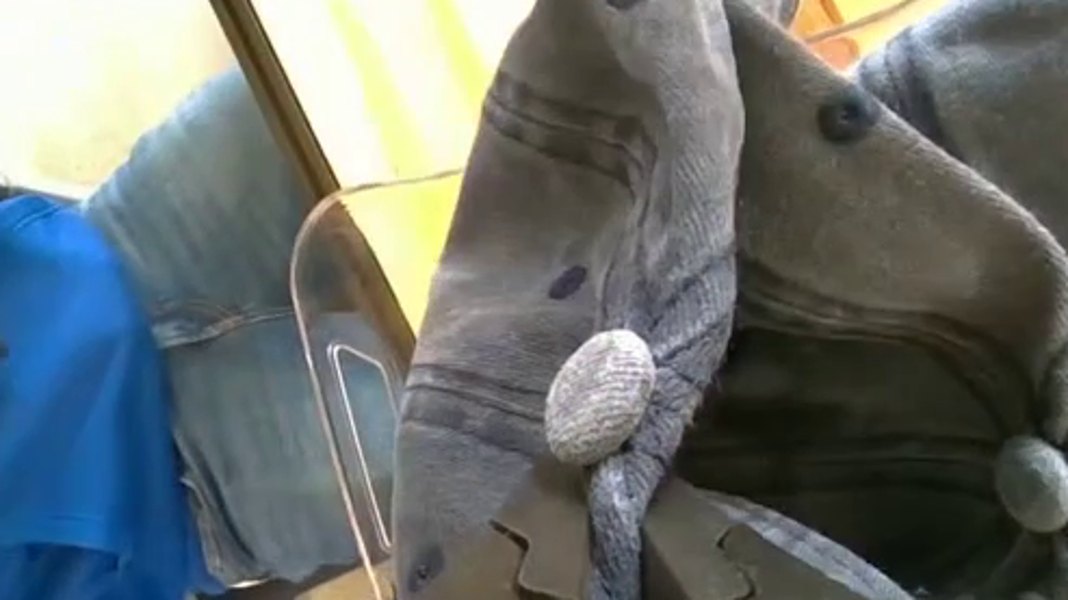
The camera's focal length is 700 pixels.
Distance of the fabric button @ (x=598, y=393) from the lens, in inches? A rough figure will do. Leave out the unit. 4
